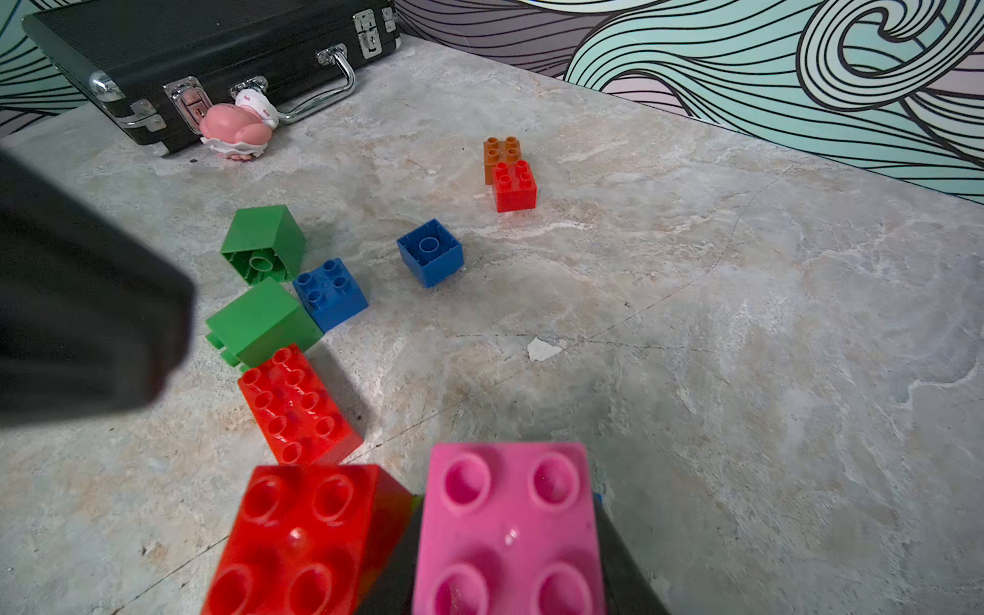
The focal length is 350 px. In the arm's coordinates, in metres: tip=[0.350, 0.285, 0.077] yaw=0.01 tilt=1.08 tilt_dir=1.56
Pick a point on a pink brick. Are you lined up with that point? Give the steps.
Pink brick: at (508, 527)
Where the gripper would land if lowered vertically: (503, 501)
Gap right in the picture ≈ 0.000 m
Gap up in the picture ≈ -0.008 m
Picture right, in the arm's axes = (cos(yaw), sin(yaw)) = (cos(0.01), sin(0.01)) = (1.000, 0.010)
Picture up, in the arm's axes = (-sin(yaw), cos(yaw)) = (-0.010, 1.000)
Move = gap right × picture right + gap up × picture up = 0.000 × (1.000, 0.010) + (-0.008) × (-0.010, 1.000) = (0.000, -0.008) m
New position = tip + move = (0.350, 0.285) + (0.000, -0.008) = (0.350, 0.277) m
Distance to move = √(0.000² + (-0.008)²) = 0.008 m
Lined up (within 0.02 m)? 0.008 < 0.02, so yes
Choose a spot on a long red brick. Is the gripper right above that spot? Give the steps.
Long red brick: at (294, 405)
Where the gripper would land if lowered vertically: (503, 501)
Gap right in the picture ≈ -0.105 m
Gap up in the picture ≈ 0.048 m
Picture right, in the arm's axes = (cos(yaw), sin(yaw)) = (cos(0.01), sin(0.01)) = (1.000, 0.010)
Picture up, in the arm's axes = (-sin(yaw), cos(yaw)) = (-0.010, 1.000)
Move = gap right × picture right + gap up × picture up = -0.105 × (1.000, 0.010) + 0.048 × (-0.010, 1.000) = (-0.105, 0.047) m
New position = tip + move = (0.350, 0.285) + (-0.105, 0.047) = (0.245, 0.332) m
Distance to move = √((-0.105)² + 0.047²) = 0.115 m
Lined up (within 0.02 m)? 0.115 ≥ 0.02, so no
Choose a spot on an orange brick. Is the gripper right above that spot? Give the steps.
Orange brick: at (501, 151)
Where the gripper would land if lowered vertically: (503, 501)
Gap right in the picture ≈ 0.000 m
Gap up in the picture ≈ 0.262 m
Picture right, in the arm's axes = (cos(yaw), sin(yaw)) = (cos(0.01), sin(0.01)) = (1.000, 0.010)
Picture up, in the arm's axes = (-sin(yaw), cos(yaw)) = (-0.010, 1.000)
Move = gap right × picture right + gap up × picture up = 0.000 × (1.000, 0.010) + 0.262 × (-0.010, 1.000) = (-0.003, 0.262) m
New position = tip + move = (0.350, 0.285) + (-0.003, 0.262) = (0.347, 0.547) m
Distance to move = √((-0.003)² + 0.262²) = 0.262 m
Lined up (within 0.02 m)? 0.262 ≥ 0.02, so no
